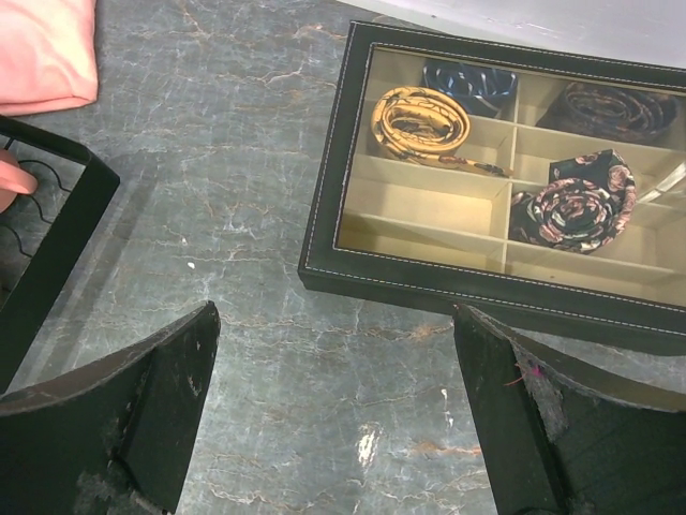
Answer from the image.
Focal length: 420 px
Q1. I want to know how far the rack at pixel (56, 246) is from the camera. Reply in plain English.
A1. From where the picture was taken, the rack at pixel (56, 246) is about 35.9 cm away.

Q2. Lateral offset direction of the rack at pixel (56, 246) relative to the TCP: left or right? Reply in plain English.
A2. For alignment with the rack at pixel (56, 246), the direction of travel is left.

